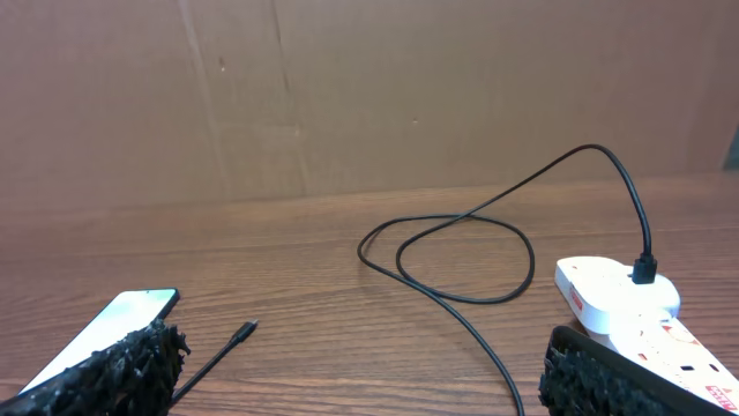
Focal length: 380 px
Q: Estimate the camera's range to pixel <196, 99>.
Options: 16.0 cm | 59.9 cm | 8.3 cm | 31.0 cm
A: 59.9 cm
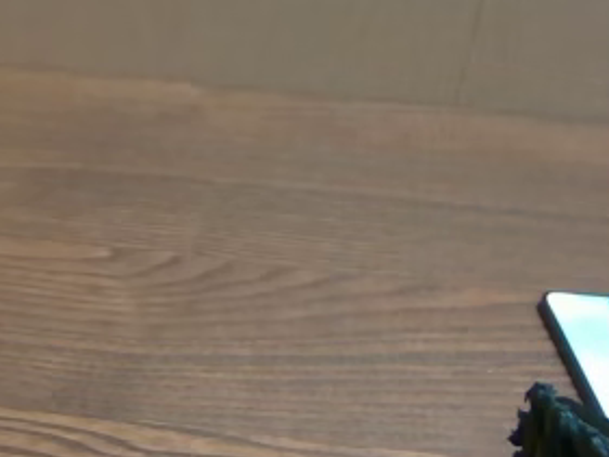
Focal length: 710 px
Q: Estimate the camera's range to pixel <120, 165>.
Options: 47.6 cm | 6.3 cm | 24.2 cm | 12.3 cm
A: 47.6 cm
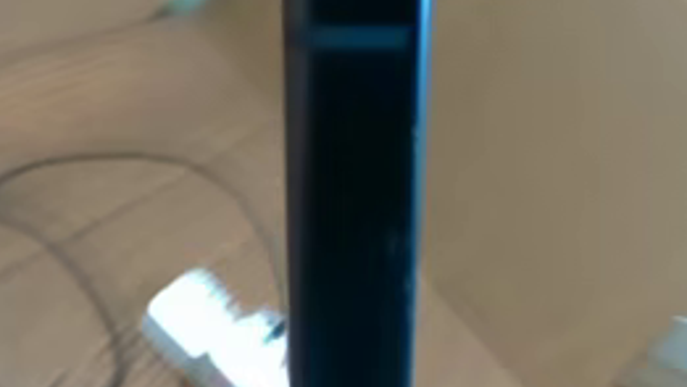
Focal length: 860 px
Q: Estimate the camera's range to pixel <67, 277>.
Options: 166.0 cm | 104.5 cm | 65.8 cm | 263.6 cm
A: 65.8 cm
